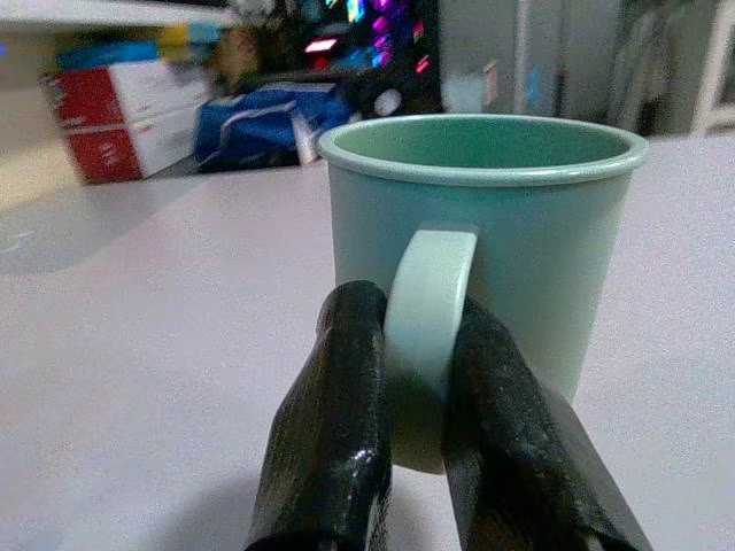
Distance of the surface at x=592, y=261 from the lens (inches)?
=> Approximately 4.4 in.
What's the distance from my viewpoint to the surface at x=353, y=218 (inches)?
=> Approximately 4.5 in.
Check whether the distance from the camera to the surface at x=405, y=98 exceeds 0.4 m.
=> Yes.
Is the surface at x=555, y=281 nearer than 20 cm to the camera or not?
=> Yes.
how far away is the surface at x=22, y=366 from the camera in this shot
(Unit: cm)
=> Approximately 33.5 cm.
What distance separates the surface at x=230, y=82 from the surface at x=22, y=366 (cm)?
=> Approximately 87.4 cm.
